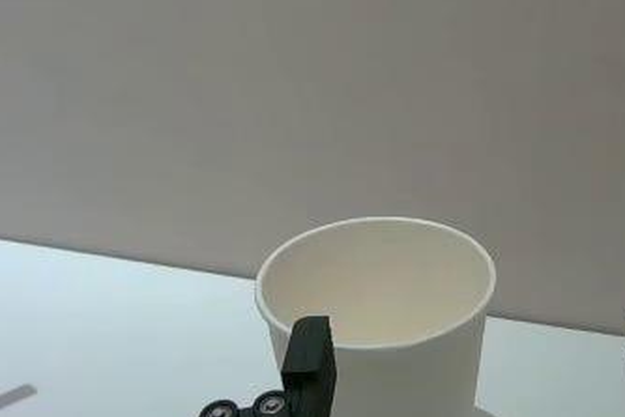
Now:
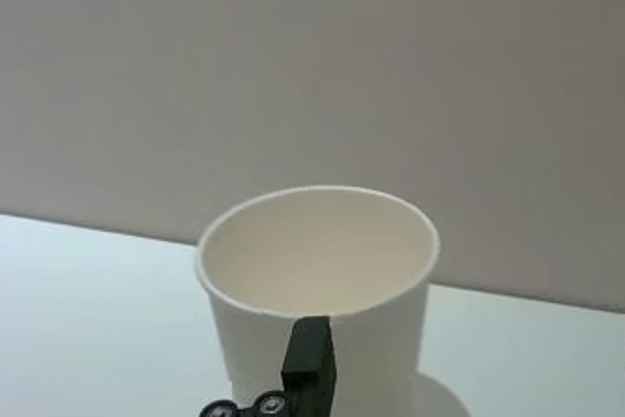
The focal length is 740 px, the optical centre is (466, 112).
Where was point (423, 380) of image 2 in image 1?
[479, 414]
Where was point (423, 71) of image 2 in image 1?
[475, 101]
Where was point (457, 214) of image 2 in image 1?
[510, 244]
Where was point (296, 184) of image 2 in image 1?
[348, 216]
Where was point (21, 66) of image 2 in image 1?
[82, 104]
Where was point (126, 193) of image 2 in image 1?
[181, 227]
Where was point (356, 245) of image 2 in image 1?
[412, 276]
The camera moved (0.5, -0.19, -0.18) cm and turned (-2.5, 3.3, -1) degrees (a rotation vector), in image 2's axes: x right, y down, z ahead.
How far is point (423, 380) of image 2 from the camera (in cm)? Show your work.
Same point in image 1: (479, 414)
Lens distortion: small
With the camera's turn undone = (479, 414) rotated by (2.5, -3.3, 1) degrees = (432, 377)
Shift in x = 432 - 423 = 9 px, too small to triangulate
Estimated depth ≈ 37.7 cm
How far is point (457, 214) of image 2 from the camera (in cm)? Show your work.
Same point in image 1: (510, 244)
Lens distortion: small
With the camera's turn undone = (510, 244) rotated by (2.5, -3.3, 1) degrees = (465, 211)
Shift in x = 465 - 457 = 8 px, too small to triangulate
Estimated depth ≈ 42.6 cm
